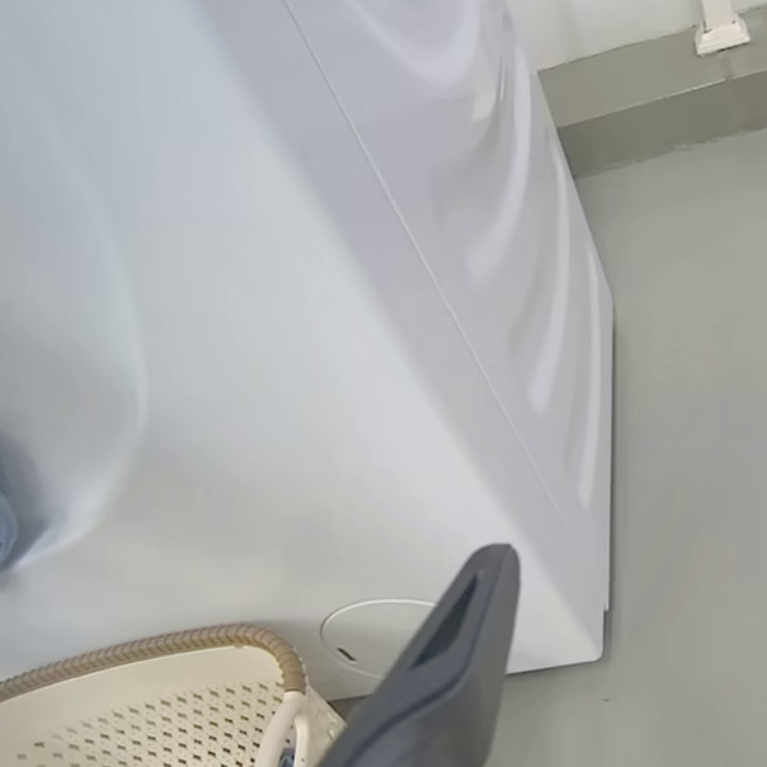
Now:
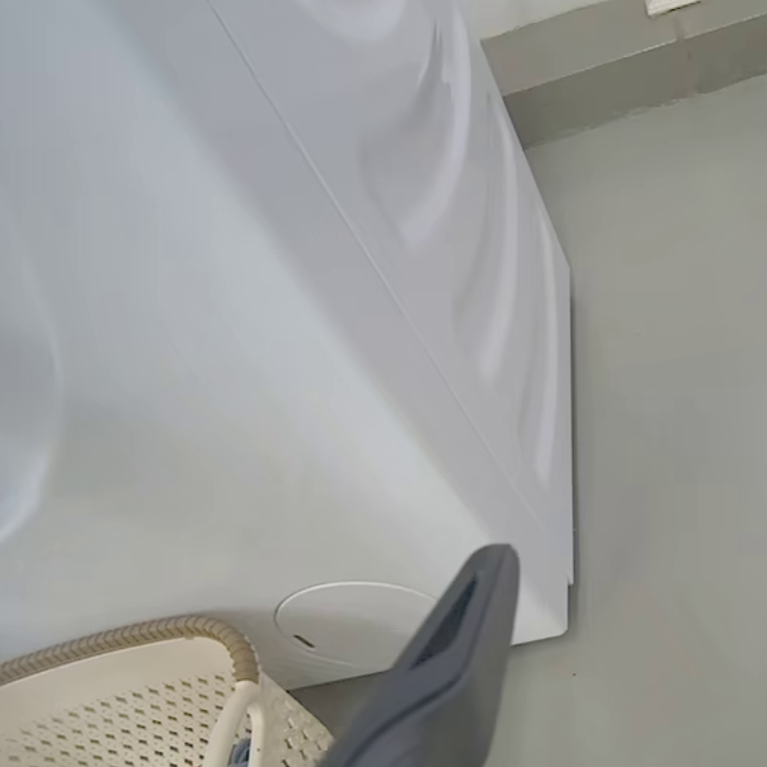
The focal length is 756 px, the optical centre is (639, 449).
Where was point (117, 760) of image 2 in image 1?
[155, 761]
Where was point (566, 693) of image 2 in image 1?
[599, 719]
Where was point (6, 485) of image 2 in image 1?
[77, 491]
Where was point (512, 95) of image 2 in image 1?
[565, 128]
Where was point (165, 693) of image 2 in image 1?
[208, 699]
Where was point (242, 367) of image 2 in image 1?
[315, 390]
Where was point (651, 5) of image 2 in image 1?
[701, 45]
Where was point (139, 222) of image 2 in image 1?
[233, 252]
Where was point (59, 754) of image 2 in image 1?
[101, 753]
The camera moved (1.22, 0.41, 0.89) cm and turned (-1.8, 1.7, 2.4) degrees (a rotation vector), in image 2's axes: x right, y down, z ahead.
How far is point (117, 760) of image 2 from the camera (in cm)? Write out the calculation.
In image 1: (155, 761)
Lens distortion: too large to triangulate
Depth by eye ≈ 46.8 cm
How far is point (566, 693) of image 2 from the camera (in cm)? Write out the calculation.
In image 1: (599, 719)
Lens distortion: small
Without the rotation = (599, 719) rotated by (1.8, -1.7, -2.4) degrees = (588, 695)
Shift in x = 588 − 566 = 22 px
Pixels from centre = 588 − 639 = -51 px
Depth = (focal length × move right − pixels from centre × move ahead) ÷ shift = (756 × 1.22 − (-51) × 0.89) ÷ 22 = (922.32 − (-45.39)) ÷ 22 = 967.71 ÷ 22 = 44.0 cm
